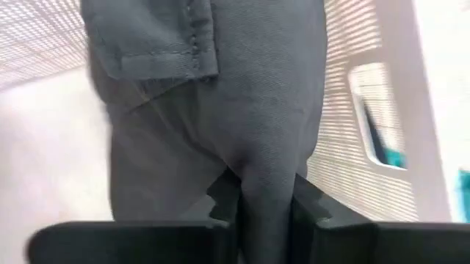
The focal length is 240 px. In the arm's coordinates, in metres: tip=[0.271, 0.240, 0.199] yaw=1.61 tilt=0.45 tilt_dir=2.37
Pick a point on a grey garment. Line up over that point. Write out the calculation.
Grey garment: pixel (268, 176)
Going straight down, the gripper lands at: (193, 143)
Error right in the picture ~ -0.011 m (measured in the arm's xy plane; from this camera angle, the point appears right of the landing spot)
Error up in the picture ~ 0.007 m (measured in the arm's xy plane; from this camera angle, the point appears below the landing spot)
Picture right, in the arm's axes = (cos(yaw), sin(yaw)) = (cos(1.61), sin(1.61)) = (-0.039, 0.999)
Picture up, in the arm's axes = (-sin(yaw), cos(yaw)) = (-0.999, -0.039)
Move = error right * picture right + error up * picture up = -0.011 * (-0.039, 0.999) + 0.007 * (-0.999, -0.039) = (-0.007, -0.011) m
Goal = tip + move = (0.271, 0.240) + (-0.007, -0.011) = (0.264, 0.229) m
Length of the move = sqrt((-0.007)**2 + (-0.011)**2) = 0.013 m
Lined up before the move (within 0.02 m)? 0.013 < 0.02, so yes
